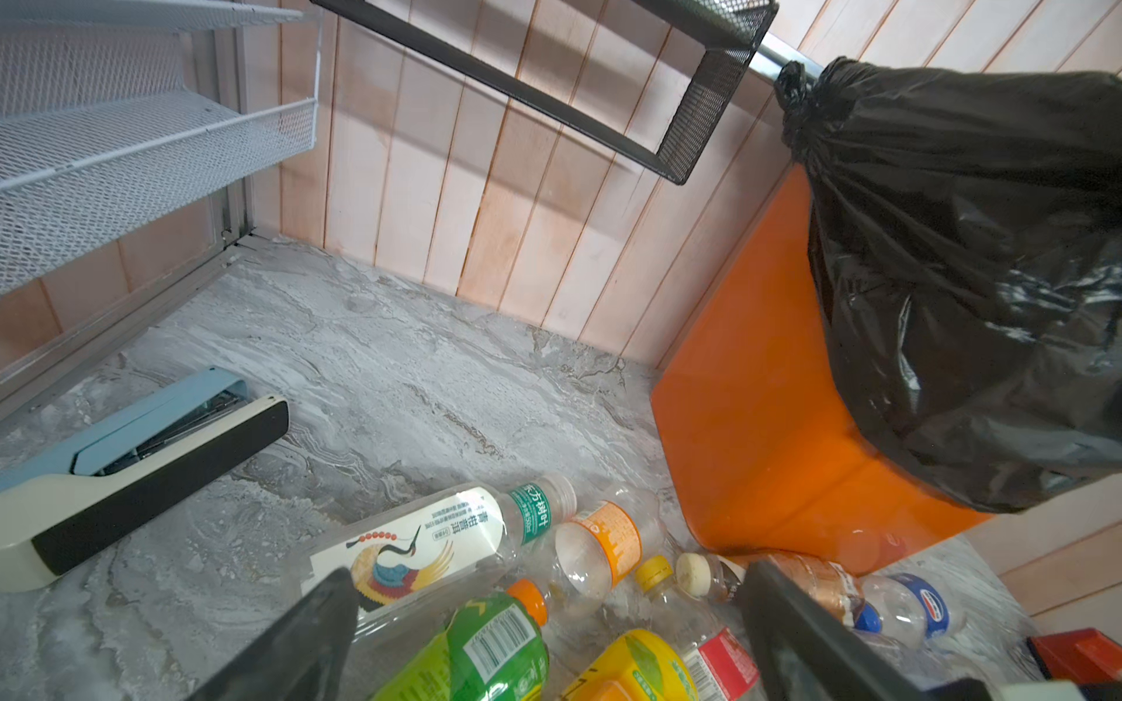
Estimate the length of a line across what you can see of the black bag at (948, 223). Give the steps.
Physical size ≈ 28.3 cm
Endpoints: (948, 71), (948, 496)
Size in the image = 496 - 71 = 425 px
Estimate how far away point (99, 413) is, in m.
0.280
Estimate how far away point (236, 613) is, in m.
0.233
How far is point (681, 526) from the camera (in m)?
0.416
